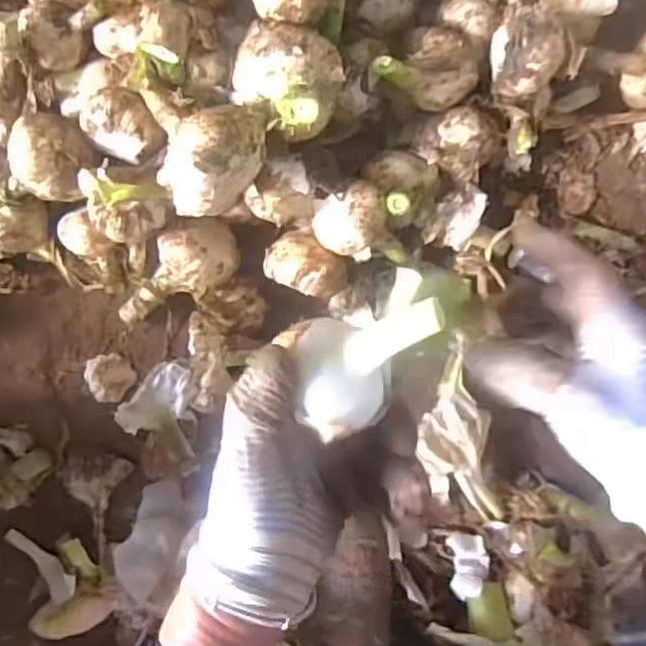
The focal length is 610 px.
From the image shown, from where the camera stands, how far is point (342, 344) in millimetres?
287

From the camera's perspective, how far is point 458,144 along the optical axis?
0.39 metres

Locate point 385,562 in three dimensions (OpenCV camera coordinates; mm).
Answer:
(44, 169, 451)

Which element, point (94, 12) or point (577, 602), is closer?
point (94, 12)

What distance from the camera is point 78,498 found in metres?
0.46

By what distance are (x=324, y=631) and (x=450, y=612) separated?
9.4 cm

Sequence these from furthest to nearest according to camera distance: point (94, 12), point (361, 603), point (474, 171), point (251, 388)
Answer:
1. point (361, 603)
2. point (474, 171)
3. point (94, 12)
4. point (251, 388)

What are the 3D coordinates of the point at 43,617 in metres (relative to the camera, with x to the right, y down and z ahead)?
(-0.202, 0.211, 0.454)

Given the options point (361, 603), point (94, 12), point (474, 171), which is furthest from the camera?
point (361, 603)

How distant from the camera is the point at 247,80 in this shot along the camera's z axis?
0.34 m

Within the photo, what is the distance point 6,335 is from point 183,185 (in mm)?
236

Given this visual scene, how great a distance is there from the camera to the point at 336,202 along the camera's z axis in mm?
389

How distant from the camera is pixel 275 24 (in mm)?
335

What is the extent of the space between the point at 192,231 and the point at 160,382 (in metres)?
0.12

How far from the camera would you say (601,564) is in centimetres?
45.6

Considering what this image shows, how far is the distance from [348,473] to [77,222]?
0.808 feet

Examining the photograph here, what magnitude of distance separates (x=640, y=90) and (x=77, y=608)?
52.9 centimetres

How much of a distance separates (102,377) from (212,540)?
0.22 meters

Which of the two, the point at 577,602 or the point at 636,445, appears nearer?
the point at 636,445

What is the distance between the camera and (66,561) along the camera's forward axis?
44.9 cm

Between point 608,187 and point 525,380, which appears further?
point 608,187

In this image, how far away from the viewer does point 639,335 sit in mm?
292

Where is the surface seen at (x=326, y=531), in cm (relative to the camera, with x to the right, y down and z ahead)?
(0.1, 10.6, 32.3)
